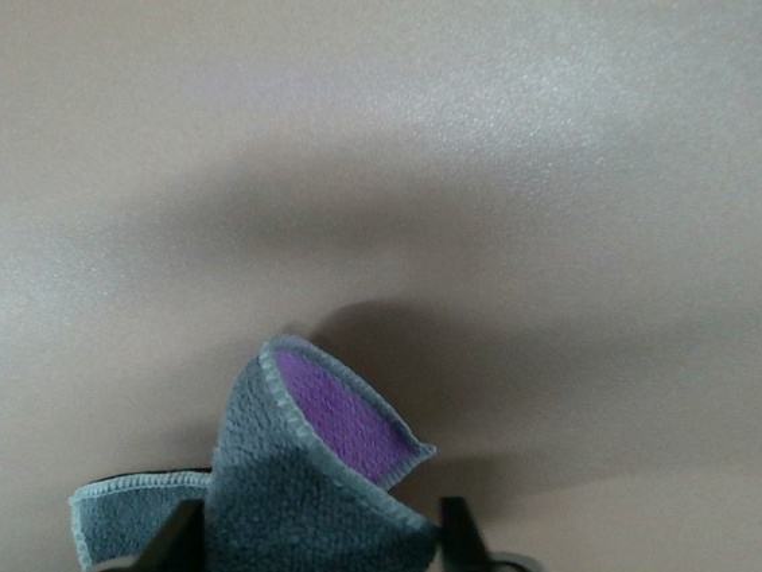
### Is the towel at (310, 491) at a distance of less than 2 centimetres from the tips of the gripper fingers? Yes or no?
No.

